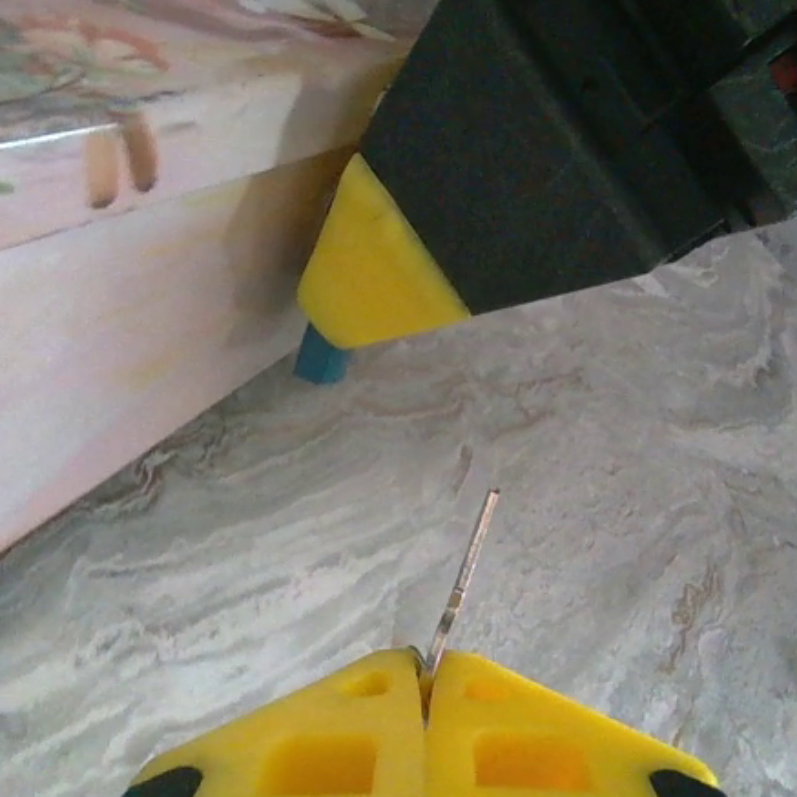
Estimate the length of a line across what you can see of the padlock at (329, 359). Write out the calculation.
Actual span ≈ 1.1 cm
Edges: (300, 350), (347, 366)
Span in the image = √((347 − 300)² + (366 − 350)²) = 50 px
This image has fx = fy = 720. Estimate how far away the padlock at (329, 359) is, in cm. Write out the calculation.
Depth = focal length × actual span ÷ span in the image = 720 × 1.1 ÷ 50 = 15.8 cm
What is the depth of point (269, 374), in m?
0.247
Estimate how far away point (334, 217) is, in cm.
12.2
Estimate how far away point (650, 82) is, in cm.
8.9
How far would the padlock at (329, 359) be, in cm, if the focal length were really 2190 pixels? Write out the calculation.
Depth = focal length × actual span ÷ span in the image = 2190 × 1.1 ÷ 50 = 48.2 cm
